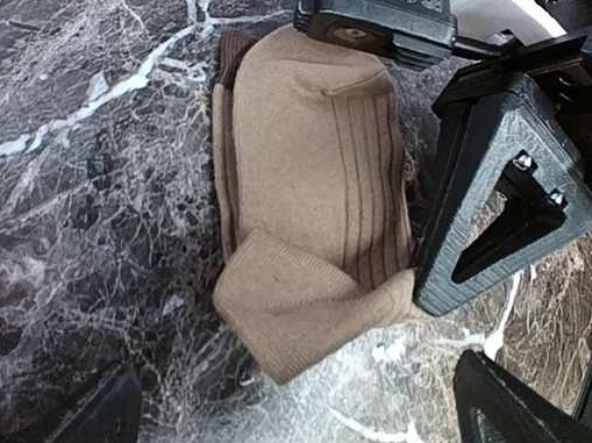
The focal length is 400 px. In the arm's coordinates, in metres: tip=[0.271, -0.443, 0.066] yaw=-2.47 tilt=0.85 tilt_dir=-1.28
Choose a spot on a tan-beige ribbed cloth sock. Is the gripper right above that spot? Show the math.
Tan-beige ribbed cloth sock: pixel (311, 154)
Going straight down, the gripper lands at: (263, 370)
Error right in the image ≈ 0.023 m
Error up in the image ≈ 0.082 m
Image right, in the arm's axes = (cos(yaw), sin(yaw)) = (cos(-2.47), sin(-2.47)) = (-0.783, -0.622)
Image up, in the arm's axes = (-sin(yaw), cos(yaw)) = (0.622, -0.783)
Move = error right × image right + error up × image up = 0.023 × (-0.783, -0.622) + 0.082 × (0.622, -0.783) = (0.033, -0.079) m
Target = tip + move = (0.271, -0.443) + (0.033, -0.079) = (0.304, -0.522) m
Length of the move = √(0.033² + (-0.079)²) = 0.086 m
Lined up (within 0.02 m)? 0.086 ≥ 0.02, so no
